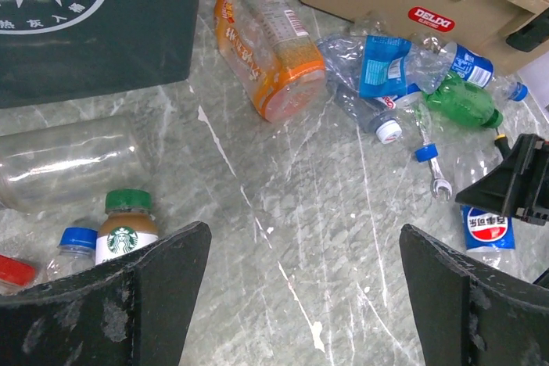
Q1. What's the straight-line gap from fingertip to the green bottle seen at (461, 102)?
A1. 17.7 inches

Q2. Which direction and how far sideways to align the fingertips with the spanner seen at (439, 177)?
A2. right by 7.3 inches

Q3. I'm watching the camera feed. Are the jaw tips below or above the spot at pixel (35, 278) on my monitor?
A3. above

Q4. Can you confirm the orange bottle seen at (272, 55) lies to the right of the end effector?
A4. no

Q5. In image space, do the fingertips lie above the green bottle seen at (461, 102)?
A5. no

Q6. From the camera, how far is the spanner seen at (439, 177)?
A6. 19.9 inches

